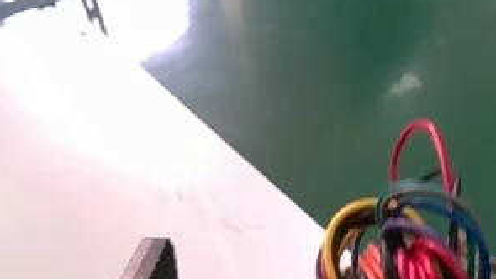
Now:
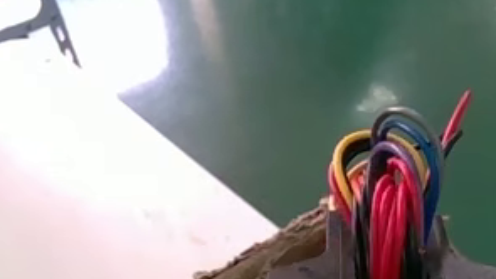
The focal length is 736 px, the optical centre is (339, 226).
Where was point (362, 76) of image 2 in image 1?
[387, 59]
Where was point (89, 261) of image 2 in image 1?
[120, 240]
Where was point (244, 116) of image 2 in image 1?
[266, 93]
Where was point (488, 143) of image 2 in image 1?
out of view
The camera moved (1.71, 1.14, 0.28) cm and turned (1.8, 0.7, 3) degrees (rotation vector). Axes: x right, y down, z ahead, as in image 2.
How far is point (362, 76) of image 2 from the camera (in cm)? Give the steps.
In image 1: (387, 59)
Lens distortion: small
Corrected for the turn = (387, 59) rotated by (-1.8, -0.7, -3) degrees = (370, 81)
Shift in x = 370 - 362 = 8 px, too small to triangulate
Estimated depth: about 198.6 cm
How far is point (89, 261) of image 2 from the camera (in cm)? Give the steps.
In image 1: (120, 240)
Lens distortion: small
Corrected for the turn = (120, 240) rotated by (-1.8, -0.7, -3) degrees = (112, 275)
Shift in x = 112 - 89 = 23 px
Pixels from centre = 112 - 339 = -227 px
Depth = (focal length * move right - pixels from centre * move ahead) / shift = (736 * 1.71 - (-227) * 0.28) / 23 = (1258.56 - (-63.56)) / 23 = 1322.12 / 23 = 57.5 cm
